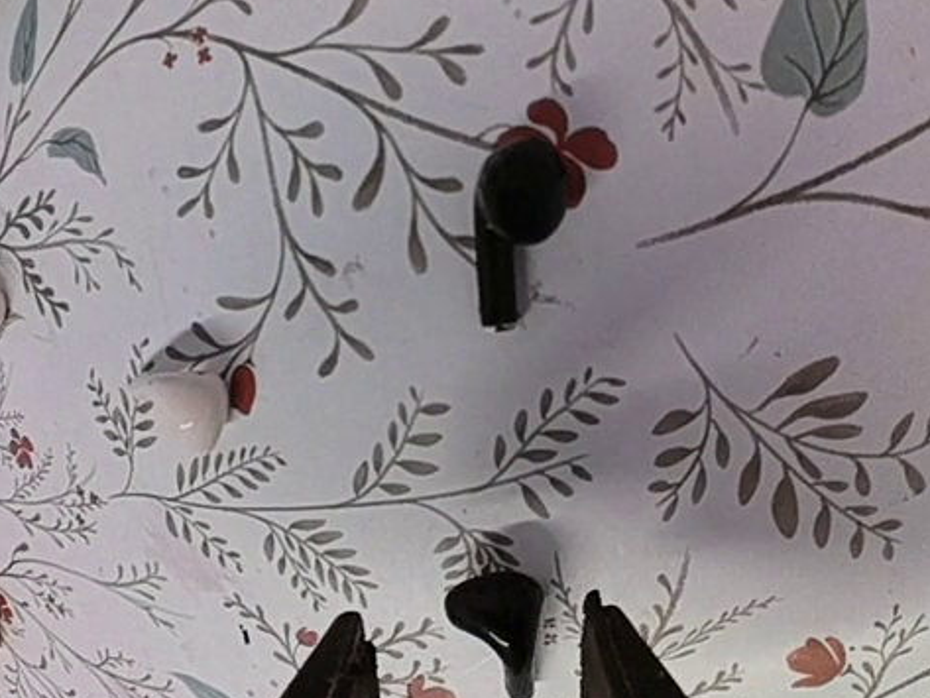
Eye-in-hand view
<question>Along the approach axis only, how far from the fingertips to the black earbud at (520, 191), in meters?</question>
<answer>0.033</answer>
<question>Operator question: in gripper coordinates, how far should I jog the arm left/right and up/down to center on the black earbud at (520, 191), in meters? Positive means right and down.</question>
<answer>[0.006, -0.059]</answer>
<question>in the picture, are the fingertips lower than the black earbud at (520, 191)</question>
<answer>yes</answer>
